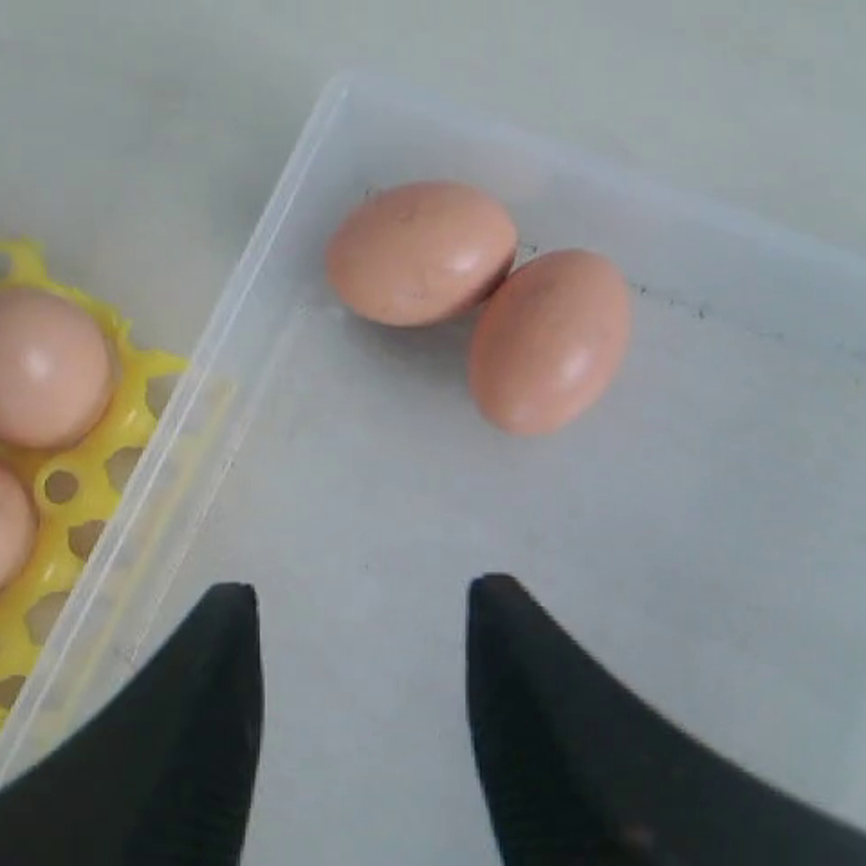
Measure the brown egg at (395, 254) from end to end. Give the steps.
True size ≈ 5.5 cm
Edge pixels: (327, 254), (513, 254)
Apparent size = 513 - 327 = 186 px
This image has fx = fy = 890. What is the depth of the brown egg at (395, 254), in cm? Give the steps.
Distance = focal length × true size / apparent size = 890 × 5.5 / 186 = 26.3 cm
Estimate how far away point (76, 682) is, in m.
0.260
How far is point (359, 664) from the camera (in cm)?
28.0
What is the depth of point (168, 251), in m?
0.307
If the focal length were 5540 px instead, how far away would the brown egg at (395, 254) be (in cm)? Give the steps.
Distance = focal length × true size / apparent size = 5540 × 5.5 / 186 = 163.8 cm
